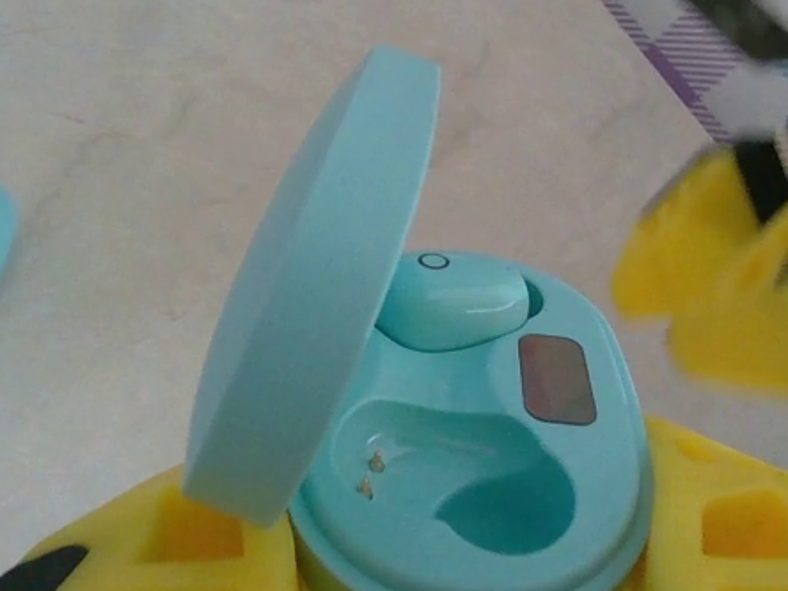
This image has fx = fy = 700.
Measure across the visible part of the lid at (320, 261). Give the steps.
Real size ≈ 4.8 cm
Edges: (217, 508), (408, 55)
Size in the image = √((408 - 217)² + (508 - 55)²) = 492 px
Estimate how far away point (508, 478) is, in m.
0.073
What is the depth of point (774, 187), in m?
0.234
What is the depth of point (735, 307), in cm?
16.7
